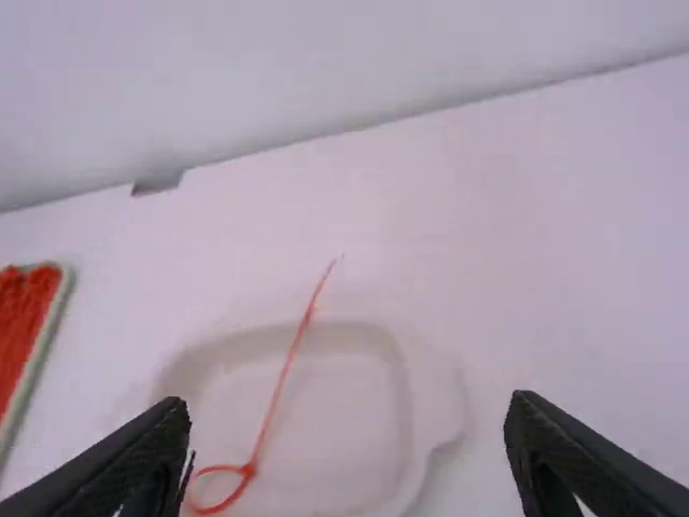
In the depth comparison of the spot at pixel column 112, row 69 and the white dish at column 431, row 389, the closer one is the white dish at column 431, row 389.
The depth of the spot at pixel column 227, row 458 is 0.297 m.
Of the spot at pixel column 534, row 54 and the spot at pixel column 463, row 480, the lower depth value goes to the spot at pixel column 463, row 480.
Seen from the camera, the spot at pixel column 367, row 428 lies at a depth of 0.291 m.
The scene depth at the spot at pixel column 307, row 497 is 0.272 m.
The spot at pixel column 256, row 205 has a depth from the camera of 0.460 m.
